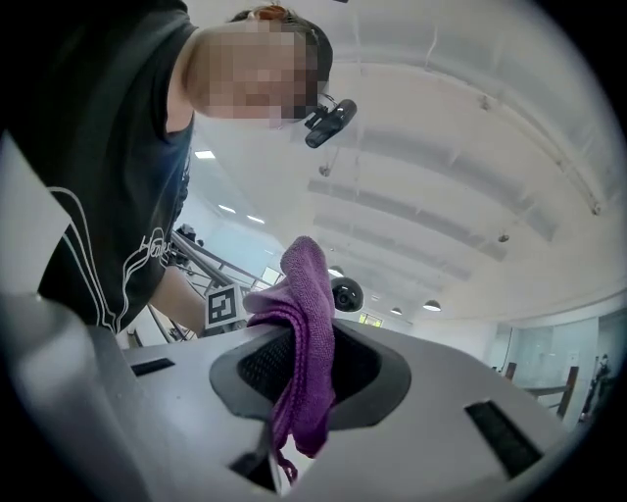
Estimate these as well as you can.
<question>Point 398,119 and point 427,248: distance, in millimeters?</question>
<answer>around 3616 mm</answer>
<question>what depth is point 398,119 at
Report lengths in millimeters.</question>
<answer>around 1617 mm</answer>
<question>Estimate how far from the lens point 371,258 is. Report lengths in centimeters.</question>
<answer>around 564.8 cm</answer>
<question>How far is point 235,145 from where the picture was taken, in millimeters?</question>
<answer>around 2012 mm</answer>
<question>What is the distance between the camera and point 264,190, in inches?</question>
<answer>around 121.8 in</answer>
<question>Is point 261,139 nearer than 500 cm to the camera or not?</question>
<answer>yes</answer>
